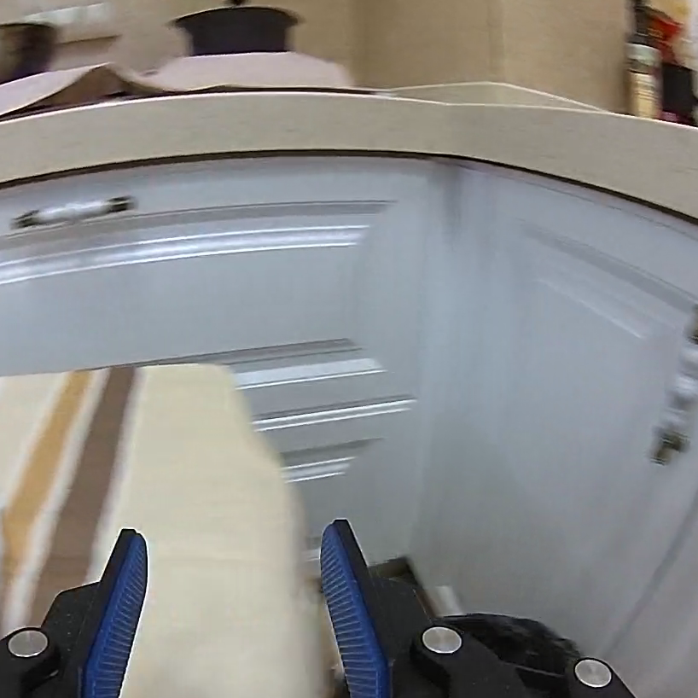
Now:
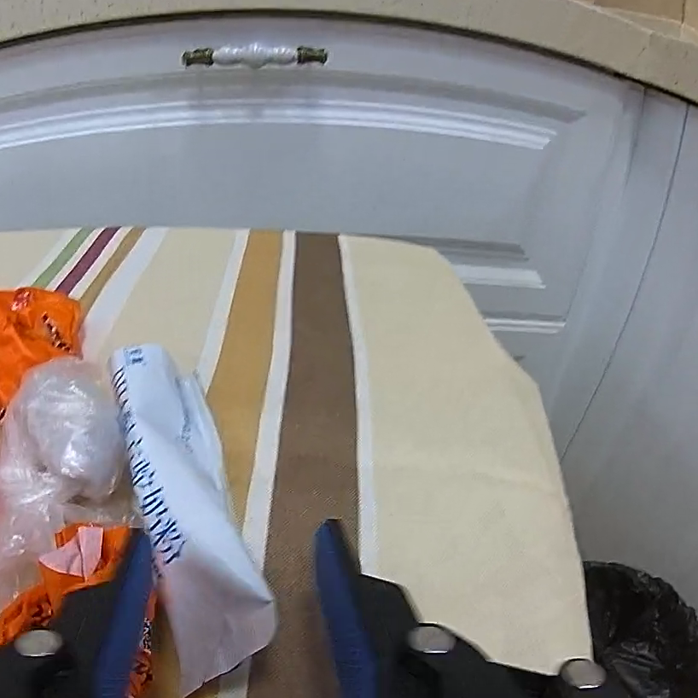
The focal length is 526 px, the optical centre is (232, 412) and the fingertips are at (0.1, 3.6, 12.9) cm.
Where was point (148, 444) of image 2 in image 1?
out of view
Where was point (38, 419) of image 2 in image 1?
out of view
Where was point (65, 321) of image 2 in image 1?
out of view
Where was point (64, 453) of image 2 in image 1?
out of view
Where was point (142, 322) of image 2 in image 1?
out of view
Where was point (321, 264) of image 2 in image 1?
[115, 397]
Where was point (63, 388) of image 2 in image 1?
out of view
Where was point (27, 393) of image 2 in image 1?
out of view
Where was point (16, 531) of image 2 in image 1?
out of view
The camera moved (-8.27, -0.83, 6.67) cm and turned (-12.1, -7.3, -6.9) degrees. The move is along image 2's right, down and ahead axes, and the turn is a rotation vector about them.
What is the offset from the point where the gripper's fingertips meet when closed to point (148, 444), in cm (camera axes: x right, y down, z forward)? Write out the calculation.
In image 1: out of view, so can't triangulate
Depth by eye ≈ 15.5 cm
Right of the camera = (x - centre x) * depth / focal length = (148 - 232) * 15.5 / 526 = -2.5 cm
Down from the camera = (y - centre y) * depth / focal length = (444 - 412) * 15.5 / 526 = 0.9 cm
From the fingertips = (right, down, depth) - fingertips = (-2.5, 0.9, 15.5) - (0.1, 3.6, 12.9) = (-2.6, -2.7, 2.6) cm
If I closed now, would that point be between the fingertips? no
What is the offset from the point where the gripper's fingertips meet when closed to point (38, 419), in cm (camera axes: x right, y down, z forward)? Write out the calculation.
In image 1: out of view, so can't triangulate
Depth by eye ≈ 15.4 cm
Right of the camera ≈ -6.0 cm
Down from the camera ≈ 0.2 cm
From the fingertips = (right, down, depth) - fingertips = (-6.0, 0.2, 15.4) - (0.1, 3.6, 12.9) = (-6.1, -3.4, 2.5) cm
If I closed now, would that point be between the fingertips? no
